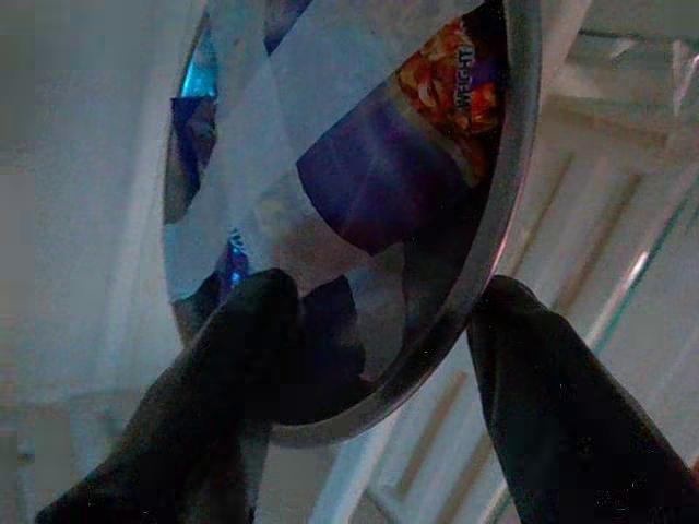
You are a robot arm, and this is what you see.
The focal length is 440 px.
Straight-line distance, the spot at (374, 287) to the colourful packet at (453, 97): 1.7 inches.
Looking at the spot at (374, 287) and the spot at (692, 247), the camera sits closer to the spot at (374, 287).
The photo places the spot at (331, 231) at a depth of 4.4 inches.
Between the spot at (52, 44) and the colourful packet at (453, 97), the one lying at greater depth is the spot at (52, 44).
